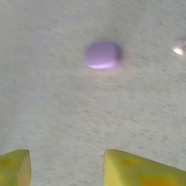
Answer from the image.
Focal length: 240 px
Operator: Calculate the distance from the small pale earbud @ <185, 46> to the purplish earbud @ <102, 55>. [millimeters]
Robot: 116mm
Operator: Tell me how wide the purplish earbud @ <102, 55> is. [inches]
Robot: 2.3in
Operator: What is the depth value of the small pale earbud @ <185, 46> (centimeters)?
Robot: 33.3cm
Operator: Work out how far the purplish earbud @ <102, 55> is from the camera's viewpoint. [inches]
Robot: 15.0in
